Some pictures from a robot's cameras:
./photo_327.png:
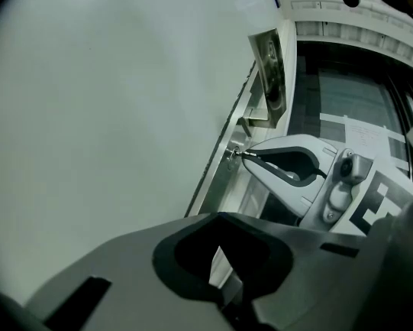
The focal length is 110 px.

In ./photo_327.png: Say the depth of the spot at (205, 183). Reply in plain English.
14.9 centimetres, roughly.

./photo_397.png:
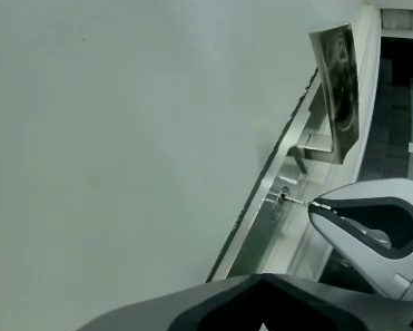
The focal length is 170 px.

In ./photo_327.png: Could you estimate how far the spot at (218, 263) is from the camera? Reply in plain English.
Looks like 19.9 centimetres.

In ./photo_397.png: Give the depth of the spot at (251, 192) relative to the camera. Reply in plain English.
I'd say 14.8 centimetres.

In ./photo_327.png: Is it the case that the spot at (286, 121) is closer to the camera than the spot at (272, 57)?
nope

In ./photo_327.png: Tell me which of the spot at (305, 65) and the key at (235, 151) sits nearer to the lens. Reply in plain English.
The key at (235, 151).

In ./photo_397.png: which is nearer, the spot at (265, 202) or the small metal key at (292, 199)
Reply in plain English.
The spot at (265, 202), it seems.

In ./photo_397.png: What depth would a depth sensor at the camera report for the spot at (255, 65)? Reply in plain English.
I'd estimate 12.4 centimetres.

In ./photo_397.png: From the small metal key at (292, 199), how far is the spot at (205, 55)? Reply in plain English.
Just about 16.7 centimetres.

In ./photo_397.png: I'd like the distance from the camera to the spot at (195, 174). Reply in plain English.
Roughly 11.1 centimetres from the viewpoint.

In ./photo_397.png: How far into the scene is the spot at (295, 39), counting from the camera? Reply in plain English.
14.6 centimetres, roughly.

